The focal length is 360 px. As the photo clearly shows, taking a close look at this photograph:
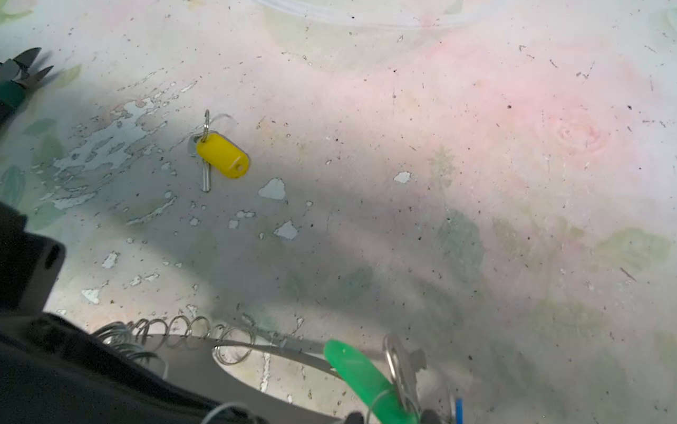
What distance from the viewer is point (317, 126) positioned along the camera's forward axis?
11.91 inches

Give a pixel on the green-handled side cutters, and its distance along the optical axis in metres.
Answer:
[5, 76], 0.365 metres

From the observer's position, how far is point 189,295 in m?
0.263

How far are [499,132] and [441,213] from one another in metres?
0.082

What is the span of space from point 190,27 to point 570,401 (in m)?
0.430

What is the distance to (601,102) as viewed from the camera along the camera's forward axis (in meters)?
0.266

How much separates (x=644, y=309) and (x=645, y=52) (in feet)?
0.700

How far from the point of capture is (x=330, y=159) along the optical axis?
288mm

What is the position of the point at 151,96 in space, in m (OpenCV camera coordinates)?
(-0.162, -0.095, 0.347)

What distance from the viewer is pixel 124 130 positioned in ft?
1.100

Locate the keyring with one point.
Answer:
(365, 383)

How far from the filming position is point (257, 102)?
32.4 cm

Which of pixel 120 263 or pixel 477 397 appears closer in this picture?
pixel 477 397

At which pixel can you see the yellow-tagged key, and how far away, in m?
(222,157), 0.299 m

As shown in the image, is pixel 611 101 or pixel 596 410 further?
pixel 611 101

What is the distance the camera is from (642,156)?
9.52 inches

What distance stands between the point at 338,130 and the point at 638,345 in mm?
253

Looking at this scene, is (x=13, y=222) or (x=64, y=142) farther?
(x=64, y=142)

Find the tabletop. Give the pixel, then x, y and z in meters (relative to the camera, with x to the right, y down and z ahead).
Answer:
[586, 170], at (0.187, -0.029, 0.246)

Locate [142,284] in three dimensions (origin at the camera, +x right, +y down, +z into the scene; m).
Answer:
(-0.136, 0.049, 0.273)

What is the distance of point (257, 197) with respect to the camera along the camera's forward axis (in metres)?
0.285
